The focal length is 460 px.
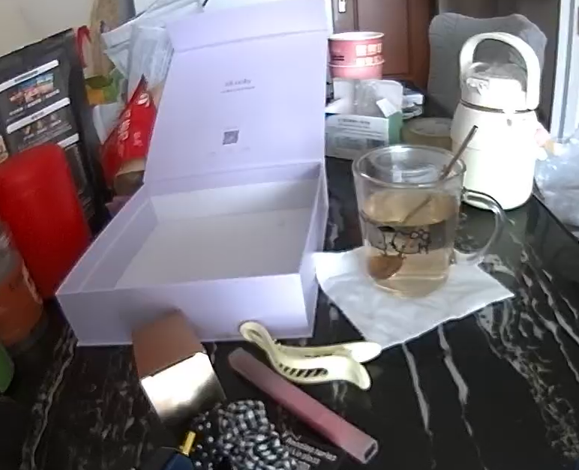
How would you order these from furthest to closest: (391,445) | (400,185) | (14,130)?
(14,130)
(400,185)
(391,445)

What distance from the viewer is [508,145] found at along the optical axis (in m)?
0.437

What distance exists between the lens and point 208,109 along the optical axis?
576 millimetres

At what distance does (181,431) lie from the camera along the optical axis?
0.876 feet

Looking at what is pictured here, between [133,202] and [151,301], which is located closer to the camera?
[151,301]

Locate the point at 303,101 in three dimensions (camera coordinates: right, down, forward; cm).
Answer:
(1.2, -16.4, 55.2)

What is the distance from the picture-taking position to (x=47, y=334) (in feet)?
1.379

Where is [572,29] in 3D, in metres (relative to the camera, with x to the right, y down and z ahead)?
(1.164, -0.976, 1.619)

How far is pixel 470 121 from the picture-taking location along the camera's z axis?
0.448 meters

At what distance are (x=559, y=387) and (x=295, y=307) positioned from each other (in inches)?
7.92

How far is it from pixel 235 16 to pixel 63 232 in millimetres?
359

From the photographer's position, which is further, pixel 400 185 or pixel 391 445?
pixel 400 185

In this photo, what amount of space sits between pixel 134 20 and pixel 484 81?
0.608 meters

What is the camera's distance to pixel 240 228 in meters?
0.521

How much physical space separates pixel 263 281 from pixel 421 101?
2.339 ft

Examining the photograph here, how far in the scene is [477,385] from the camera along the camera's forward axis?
281 mm

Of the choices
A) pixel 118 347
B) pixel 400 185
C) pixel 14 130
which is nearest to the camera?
pixel 400 185

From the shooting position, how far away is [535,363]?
0.287m

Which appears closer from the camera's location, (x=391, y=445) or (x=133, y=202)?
(x=391, y=445)

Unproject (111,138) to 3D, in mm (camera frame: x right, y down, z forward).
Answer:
(-256, -143, 617)

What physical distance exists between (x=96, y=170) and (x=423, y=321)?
0.456 m

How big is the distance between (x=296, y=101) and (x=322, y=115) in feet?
0.130

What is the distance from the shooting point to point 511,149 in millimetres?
438
